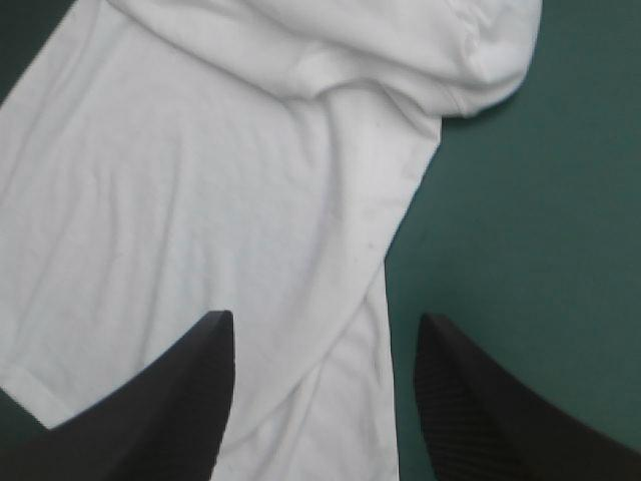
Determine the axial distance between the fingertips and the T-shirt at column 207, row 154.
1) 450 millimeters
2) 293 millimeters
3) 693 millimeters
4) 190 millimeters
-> 2
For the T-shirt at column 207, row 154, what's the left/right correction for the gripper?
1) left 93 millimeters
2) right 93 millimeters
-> 1
